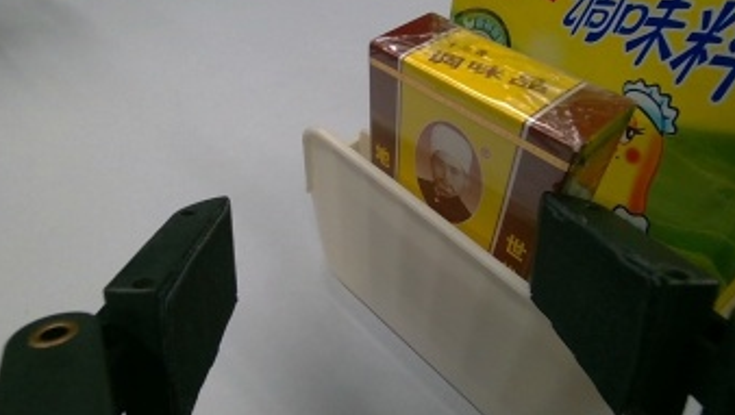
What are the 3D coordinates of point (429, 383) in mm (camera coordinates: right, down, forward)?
(24, 68, 187)

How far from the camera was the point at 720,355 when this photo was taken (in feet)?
0.21

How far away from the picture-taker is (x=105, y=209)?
9.61 inches

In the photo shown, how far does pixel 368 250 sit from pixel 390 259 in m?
0.01

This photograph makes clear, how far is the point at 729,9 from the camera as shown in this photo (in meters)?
0.10

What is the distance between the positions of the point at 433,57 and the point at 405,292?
0.09 meters

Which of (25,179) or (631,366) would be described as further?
(25,179)

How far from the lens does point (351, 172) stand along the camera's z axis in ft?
0.51

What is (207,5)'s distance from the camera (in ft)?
1.37

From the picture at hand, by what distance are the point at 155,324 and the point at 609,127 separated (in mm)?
98

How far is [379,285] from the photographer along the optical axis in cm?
18.5

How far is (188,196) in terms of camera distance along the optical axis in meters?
0.25

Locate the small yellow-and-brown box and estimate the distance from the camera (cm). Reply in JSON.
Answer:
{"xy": [488, 144], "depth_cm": 11.6}

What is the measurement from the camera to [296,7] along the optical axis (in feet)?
1.37

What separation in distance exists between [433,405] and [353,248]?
0.217 ft

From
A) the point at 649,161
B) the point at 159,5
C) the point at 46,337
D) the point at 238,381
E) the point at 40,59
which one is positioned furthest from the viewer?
the point at 159,5

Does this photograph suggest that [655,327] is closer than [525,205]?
Yes

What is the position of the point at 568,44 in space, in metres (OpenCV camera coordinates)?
(0.060, -0.049, 0.143)
